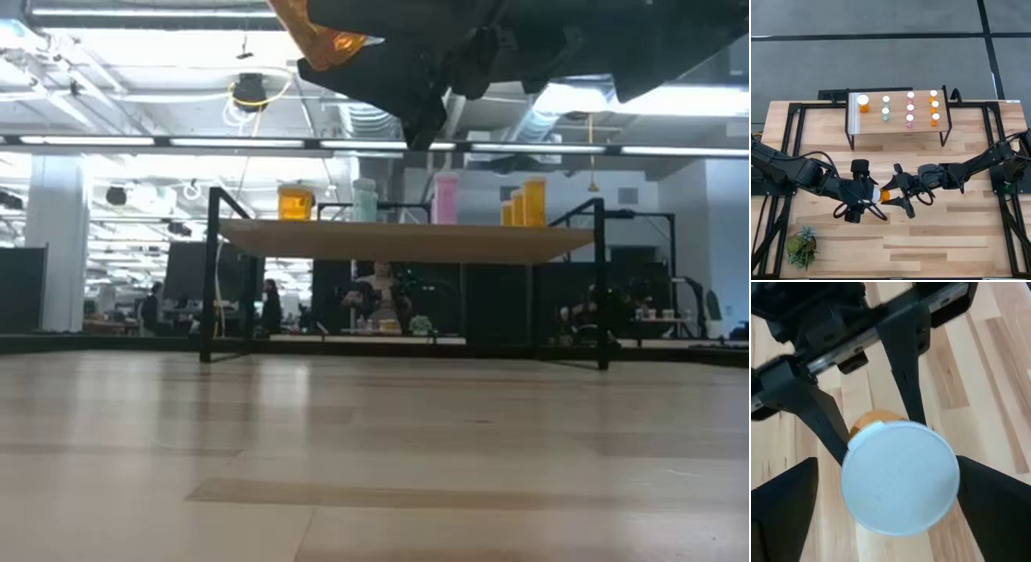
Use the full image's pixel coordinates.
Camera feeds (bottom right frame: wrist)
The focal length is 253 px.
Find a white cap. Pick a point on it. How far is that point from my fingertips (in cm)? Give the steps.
Where the fingertips would meet: at (885, 468), depth ≈ 11.0 cm
White cap: at (899, 477), depth ≈ 9.1 cm
Ahead = object depth − fingertip depth = 9.1 − 11.0 = -1.9 cm
Right of the fingertips ≈ 0.4 cm
Down from the fingertips ≈ 0.0 cm
Straight-line distance = √(ahead² + right² + down²) = √((-1.9)² + 0.4² + 0.0²) = 1.9 cm
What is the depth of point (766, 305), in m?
0.128
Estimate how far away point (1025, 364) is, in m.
0.352
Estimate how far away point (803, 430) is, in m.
0.382
